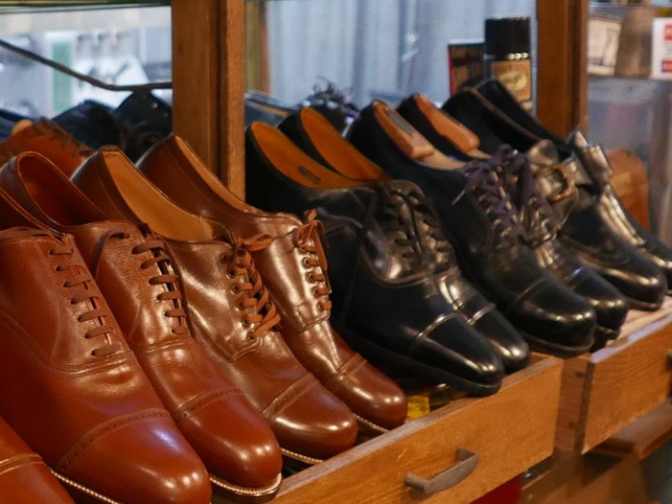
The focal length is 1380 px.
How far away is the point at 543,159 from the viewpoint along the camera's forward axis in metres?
2.07

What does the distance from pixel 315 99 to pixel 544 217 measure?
0.44 metres

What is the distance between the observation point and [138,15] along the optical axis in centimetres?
222

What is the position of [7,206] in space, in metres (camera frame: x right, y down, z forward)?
(-0.31, -0.04, 1.27)

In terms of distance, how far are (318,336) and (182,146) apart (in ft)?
0.86

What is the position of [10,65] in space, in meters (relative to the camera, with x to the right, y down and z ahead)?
(-0.58, -0.34, 2.44)

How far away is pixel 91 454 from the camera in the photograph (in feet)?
3.59

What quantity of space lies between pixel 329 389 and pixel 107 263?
29 centimetres

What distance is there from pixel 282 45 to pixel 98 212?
1.41 m

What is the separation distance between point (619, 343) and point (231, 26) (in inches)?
26.4

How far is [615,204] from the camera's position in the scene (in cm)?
214

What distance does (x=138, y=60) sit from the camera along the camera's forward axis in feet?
7.43

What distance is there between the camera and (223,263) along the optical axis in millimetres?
1385

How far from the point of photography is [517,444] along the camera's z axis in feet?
5.36

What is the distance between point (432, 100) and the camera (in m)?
2.35

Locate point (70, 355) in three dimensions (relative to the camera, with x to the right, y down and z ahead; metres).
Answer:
(-0.22, 0.09, 1.14)

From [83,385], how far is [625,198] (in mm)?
1792

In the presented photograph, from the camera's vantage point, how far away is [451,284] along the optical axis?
5.36 ft
